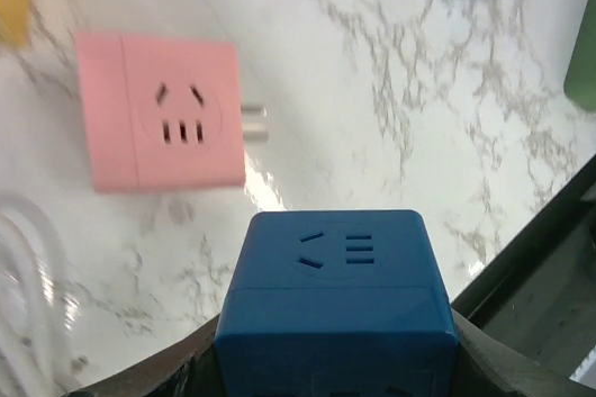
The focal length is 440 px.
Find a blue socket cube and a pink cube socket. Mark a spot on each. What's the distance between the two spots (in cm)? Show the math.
Blue socket cube: at (335, 341), depth ≈ 10.3 cm
Pink cube socket: at (161, 97), depth ≈ 16.9 cm
Gap across the image ≈ 10.7 cm
Depth gap = 16.9 - 10.3 = 6.6 cm
Distance = sqrt(gap across the image^2 + depth gap^2) = sqrt(10.7^2 + 6.6^2) = 12.6 cm
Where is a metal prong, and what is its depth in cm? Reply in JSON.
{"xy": [253, 131], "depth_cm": 23.5}
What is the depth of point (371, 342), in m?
0.103
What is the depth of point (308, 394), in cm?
11.1
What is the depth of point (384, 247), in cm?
13.1
